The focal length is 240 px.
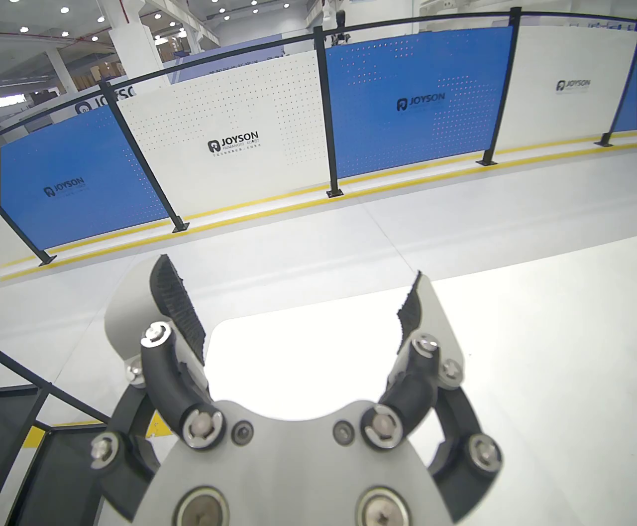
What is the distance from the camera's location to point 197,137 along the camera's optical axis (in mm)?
1759

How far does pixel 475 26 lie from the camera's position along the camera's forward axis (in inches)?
59.48

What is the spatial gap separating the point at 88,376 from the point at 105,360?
0.105 metres

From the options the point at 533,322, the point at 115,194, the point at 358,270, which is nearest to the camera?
the point at 533,322

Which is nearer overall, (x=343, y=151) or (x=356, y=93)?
(x=356, y=93)

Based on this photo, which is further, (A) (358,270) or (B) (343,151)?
(B) (343,151)

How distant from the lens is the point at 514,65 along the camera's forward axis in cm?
164.2

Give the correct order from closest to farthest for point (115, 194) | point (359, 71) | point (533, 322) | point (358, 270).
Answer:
point (533, 322) → point (358, 270) → point (359, 71) → point (115, 194)

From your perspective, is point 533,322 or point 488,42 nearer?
point 533,322

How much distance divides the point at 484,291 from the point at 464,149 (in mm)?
2242

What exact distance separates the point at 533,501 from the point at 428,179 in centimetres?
220.0

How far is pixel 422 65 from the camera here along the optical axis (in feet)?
5.311

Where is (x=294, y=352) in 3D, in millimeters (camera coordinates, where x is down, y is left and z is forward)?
(149, 12, 410)

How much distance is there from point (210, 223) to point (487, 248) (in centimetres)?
203.8

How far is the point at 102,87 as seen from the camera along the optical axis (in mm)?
1465

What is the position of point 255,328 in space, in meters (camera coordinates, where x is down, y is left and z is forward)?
(0.123, 0.090, 0.462)

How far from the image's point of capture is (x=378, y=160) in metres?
2.028

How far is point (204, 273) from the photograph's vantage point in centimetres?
165.9

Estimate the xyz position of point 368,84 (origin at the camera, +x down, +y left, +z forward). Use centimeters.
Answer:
(-131.4, -48.9, 167.3)

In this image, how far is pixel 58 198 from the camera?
188.5 centimetres

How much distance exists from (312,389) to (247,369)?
11.8cm

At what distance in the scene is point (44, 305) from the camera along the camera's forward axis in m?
1.726

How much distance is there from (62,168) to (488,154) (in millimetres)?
3616
